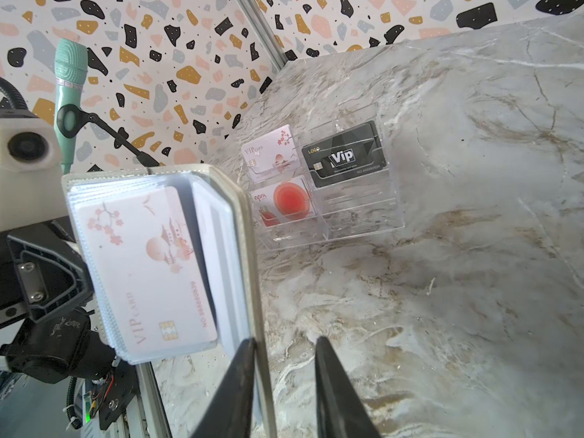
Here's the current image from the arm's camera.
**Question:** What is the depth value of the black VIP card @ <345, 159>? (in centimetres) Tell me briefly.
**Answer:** Looks like 32.1cm.

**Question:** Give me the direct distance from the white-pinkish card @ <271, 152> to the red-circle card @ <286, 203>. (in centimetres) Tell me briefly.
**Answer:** About 7.1cm.

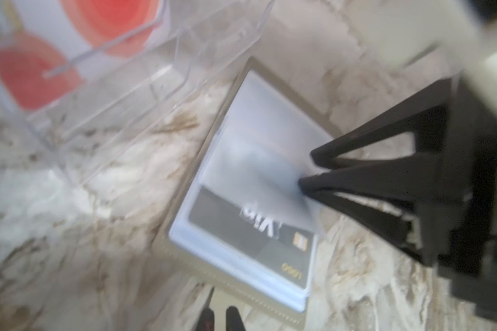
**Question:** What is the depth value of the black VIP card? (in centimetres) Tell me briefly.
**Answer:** Looks like 14.5cm.

